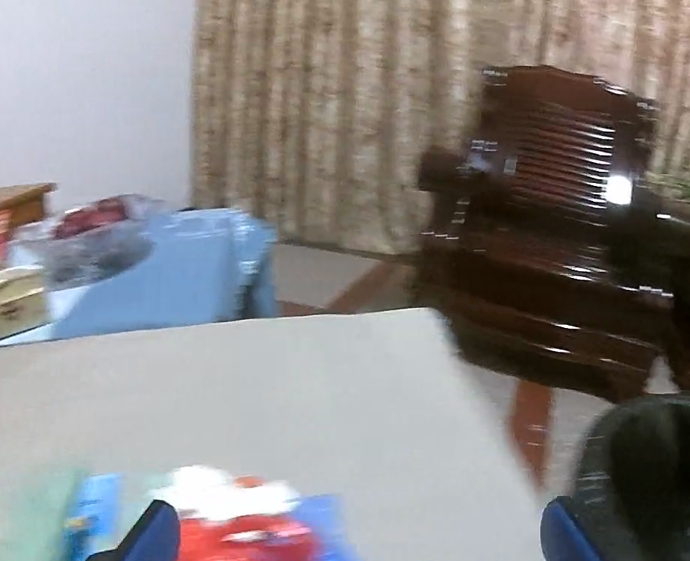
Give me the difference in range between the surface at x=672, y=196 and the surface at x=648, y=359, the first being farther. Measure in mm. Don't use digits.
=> Four hundred twenty-nine millimetres.
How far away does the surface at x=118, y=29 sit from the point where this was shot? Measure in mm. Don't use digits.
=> One thousand seven hundred thirty-three millimetres.
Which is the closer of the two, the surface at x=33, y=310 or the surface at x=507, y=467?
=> The surface at x=507, y=467.
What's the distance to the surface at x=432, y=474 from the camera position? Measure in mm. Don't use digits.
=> Three hundred ten millimetres.
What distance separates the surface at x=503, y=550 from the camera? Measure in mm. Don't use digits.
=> Two hundred forty-four millimetres.
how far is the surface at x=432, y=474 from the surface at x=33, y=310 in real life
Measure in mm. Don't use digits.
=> Five hundred eighteen millimetres.
